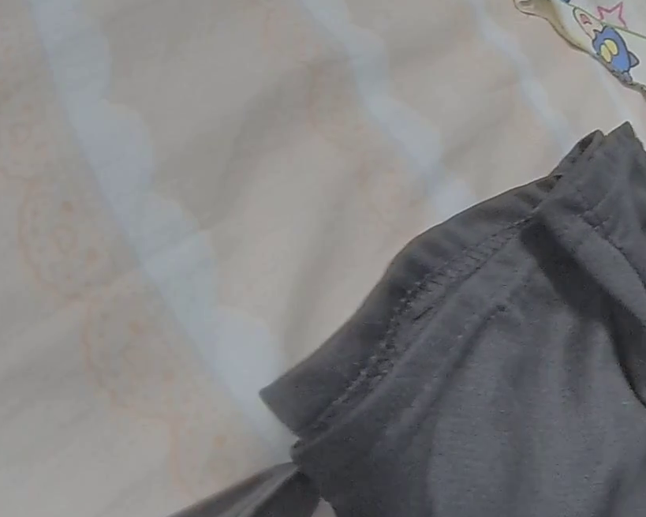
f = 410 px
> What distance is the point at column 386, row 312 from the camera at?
About 0.099 m.
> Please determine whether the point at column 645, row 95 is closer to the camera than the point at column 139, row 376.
Nope.
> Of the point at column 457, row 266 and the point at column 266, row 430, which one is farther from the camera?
The point at column 457, row 266.
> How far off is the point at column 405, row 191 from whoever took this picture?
About 0.118 m.
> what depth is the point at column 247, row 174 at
About 0.106 m.
